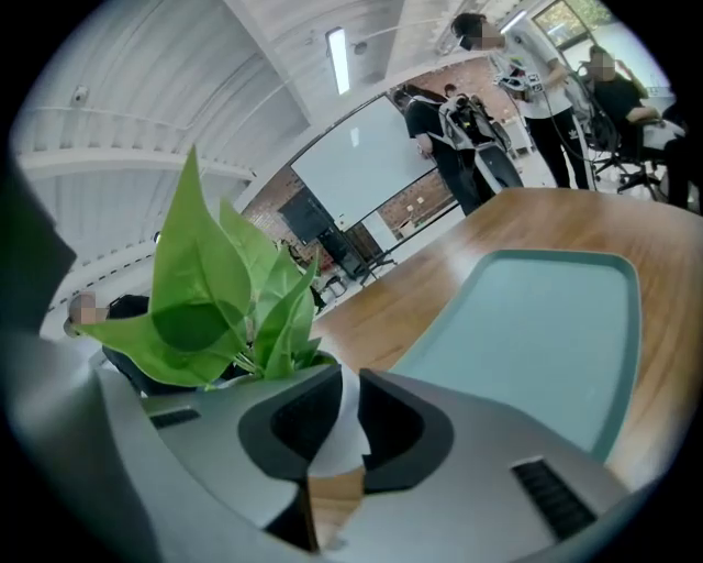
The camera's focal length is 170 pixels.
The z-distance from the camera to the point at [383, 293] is 413 mm.
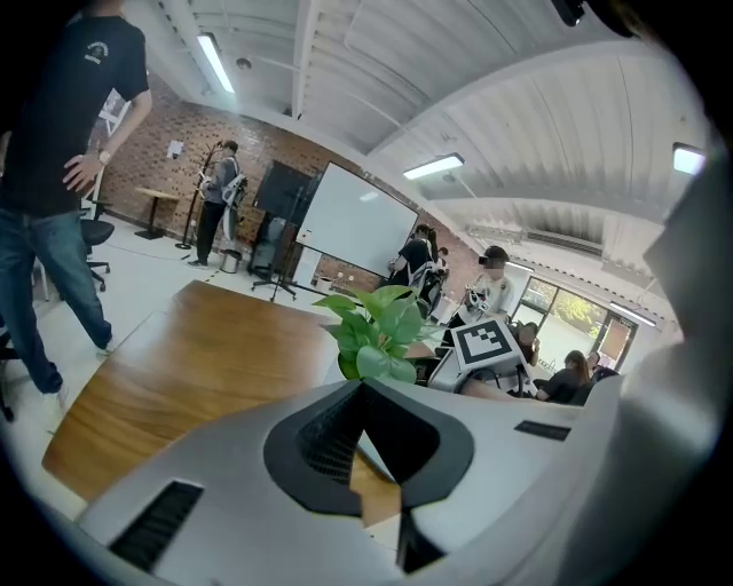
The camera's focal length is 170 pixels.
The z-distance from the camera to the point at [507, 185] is 2046 mm.
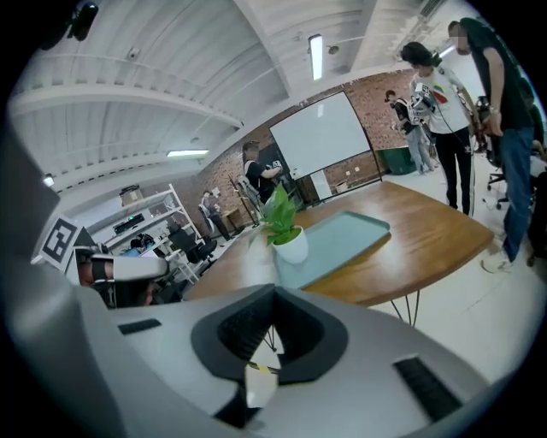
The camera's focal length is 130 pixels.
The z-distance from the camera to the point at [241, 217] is 4167 mm.
